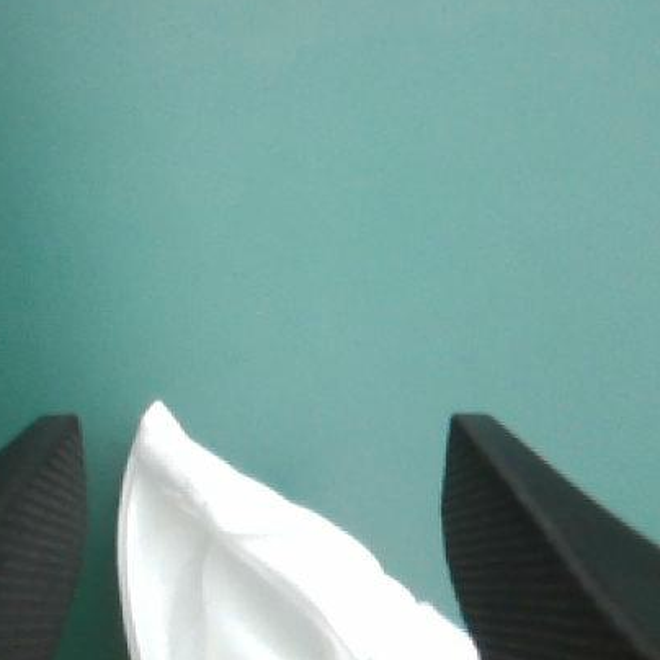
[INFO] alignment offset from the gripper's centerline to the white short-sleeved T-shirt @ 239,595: 0.3 in to the left, then 2.5 in down
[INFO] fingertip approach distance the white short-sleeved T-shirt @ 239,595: 1.7 in
